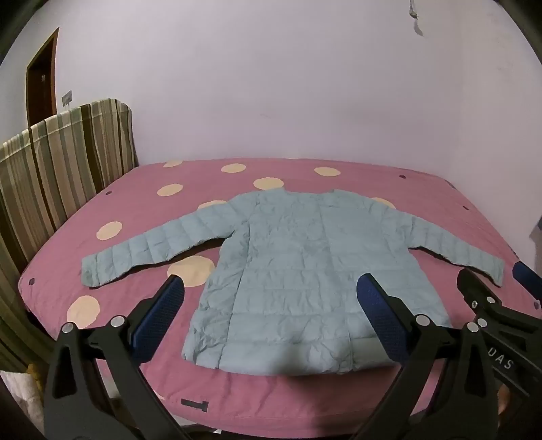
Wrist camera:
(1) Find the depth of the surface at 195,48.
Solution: 26.6 in.
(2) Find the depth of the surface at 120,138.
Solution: 32.9 in.
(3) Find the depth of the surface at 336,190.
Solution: 25.3 in.
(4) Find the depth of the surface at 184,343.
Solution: 10.0 in.
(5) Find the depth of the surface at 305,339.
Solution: 9.7 in.
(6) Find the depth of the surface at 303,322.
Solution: 10.8 in.
